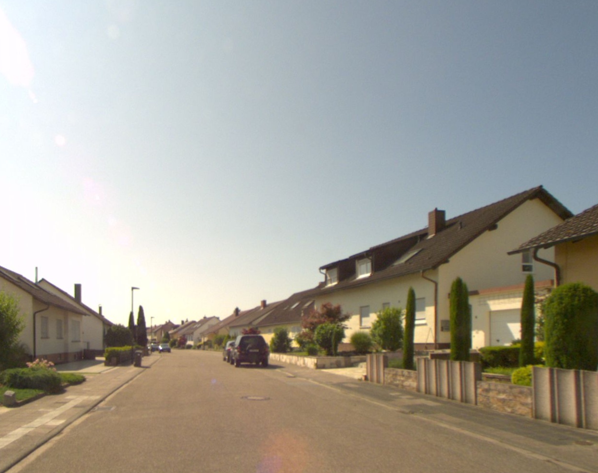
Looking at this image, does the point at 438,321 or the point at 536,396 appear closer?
the point at 536,396

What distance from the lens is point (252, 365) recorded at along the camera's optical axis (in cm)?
2433

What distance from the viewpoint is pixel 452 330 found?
13031 millimetres

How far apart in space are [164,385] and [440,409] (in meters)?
9.10

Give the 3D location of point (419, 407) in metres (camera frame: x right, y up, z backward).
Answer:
(2.60, -3.81, -10.12)

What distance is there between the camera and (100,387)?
44.2 ft

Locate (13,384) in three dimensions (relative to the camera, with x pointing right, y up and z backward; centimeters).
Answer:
(-782, -388, -1014)

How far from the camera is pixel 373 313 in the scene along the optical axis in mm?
28559

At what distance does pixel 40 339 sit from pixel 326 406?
20.5 meters

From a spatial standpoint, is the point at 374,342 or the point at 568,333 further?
the point at 374,342

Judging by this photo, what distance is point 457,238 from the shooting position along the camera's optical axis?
25.1 metres

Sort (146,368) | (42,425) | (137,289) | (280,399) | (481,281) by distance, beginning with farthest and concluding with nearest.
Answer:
(137,289)
(481,281)
(146,368)
(280,399)
(42,425)

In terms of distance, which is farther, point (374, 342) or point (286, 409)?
point (374, 342)

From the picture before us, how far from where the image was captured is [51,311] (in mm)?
25547

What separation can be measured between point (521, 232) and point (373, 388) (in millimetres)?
16204

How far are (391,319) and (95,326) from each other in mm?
32667

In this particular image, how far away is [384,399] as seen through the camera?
11.3 m

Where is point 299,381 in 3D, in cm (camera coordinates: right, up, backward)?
(-2, -519, -1563)

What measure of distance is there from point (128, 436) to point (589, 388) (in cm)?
738

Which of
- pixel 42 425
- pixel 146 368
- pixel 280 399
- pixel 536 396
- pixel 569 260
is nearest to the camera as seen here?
pixel 42 425

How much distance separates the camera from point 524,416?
876 cm

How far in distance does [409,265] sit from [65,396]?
1885 cm

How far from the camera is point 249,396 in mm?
11113
